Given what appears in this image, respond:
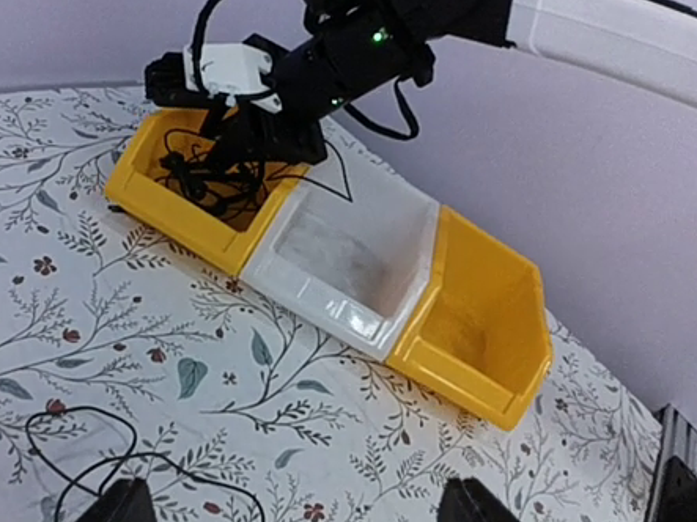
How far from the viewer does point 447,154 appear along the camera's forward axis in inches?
28.65

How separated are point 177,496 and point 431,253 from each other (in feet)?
0.87

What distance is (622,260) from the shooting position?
622mm

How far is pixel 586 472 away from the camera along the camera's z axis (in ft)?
1.45

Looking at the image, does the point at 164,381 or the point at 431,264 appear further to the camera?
the point at 431,264

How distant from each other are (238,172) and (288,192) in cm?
6.4

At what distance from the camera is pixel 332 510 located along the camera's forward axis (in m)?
0.30

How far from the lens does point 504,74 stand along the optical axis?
2.141ft

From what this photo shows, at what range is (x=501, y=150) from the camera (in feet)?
2.24

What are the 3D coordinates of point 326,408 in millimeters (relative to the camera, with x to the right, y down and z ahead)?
(-14, 101, 360)

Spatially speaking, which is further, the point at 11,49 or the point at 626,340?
the point at 626,340

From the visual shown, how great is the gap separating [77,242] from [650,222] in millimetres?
617

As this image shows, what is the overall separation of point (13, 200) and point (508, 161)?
0.58 meters

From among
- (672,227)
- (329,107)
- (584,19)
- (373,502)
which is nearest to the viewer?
(584,19)

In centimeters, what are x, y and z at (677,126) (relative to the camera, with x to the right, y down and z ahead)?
(39.4, -15.2, 54.4)

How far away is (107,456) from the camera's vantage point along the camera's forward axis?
0.838 feet

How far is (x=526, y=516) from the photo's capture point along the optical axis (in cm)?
36.9

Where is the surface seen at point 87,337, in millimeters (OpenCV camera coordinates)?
(-160, 49, 303)

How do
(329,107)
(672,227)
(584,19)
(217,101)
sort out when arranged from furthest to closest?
(672,227) → (329,107) → (217,101) → (584,19)

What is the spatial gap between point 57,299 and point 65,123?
21.8 cm

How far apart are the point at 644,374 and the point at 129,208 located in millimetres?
646

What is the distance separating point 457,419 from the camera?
1.361ft
